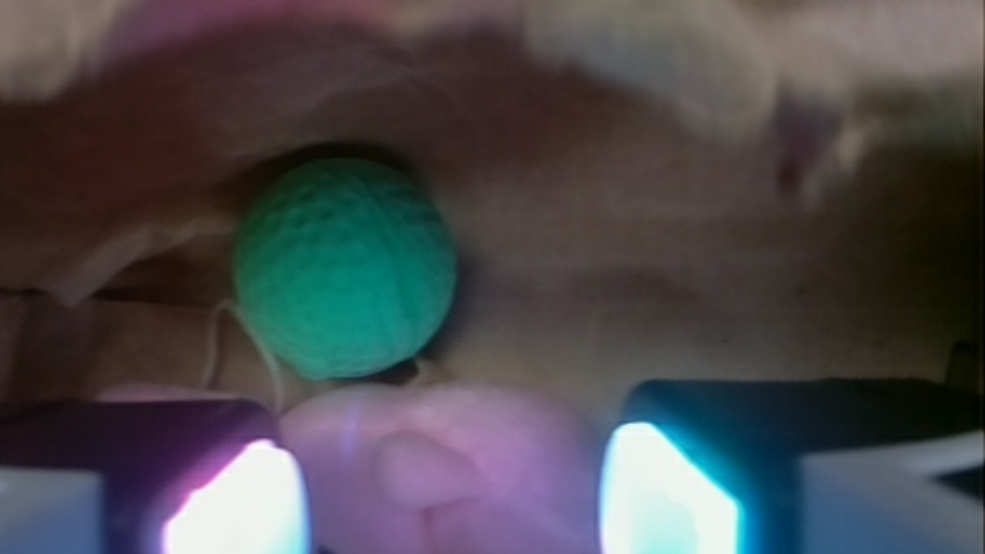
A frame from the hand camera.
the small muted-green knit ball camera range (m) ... 0.100
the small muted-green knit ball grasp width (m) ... 0.042
